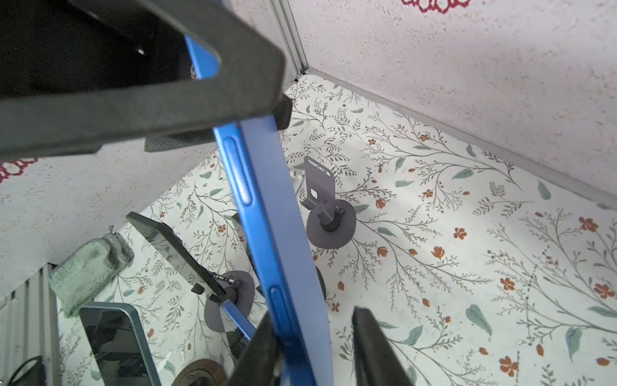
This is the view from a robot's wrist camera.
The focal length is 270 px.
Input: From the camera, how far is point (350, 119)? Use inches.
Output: 21.8 in
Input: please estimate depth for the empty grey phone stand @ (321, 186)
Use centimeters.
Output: 37.1 cm
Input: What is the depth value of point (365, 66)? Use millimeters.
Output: 556 mm
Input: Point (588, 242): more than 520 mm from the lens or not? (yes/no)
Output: no
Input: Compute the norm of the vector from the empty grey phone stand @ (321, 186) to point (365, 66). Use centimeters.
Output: 32.6 cm
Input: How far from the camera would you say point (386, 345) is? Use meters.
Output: 0.077 m
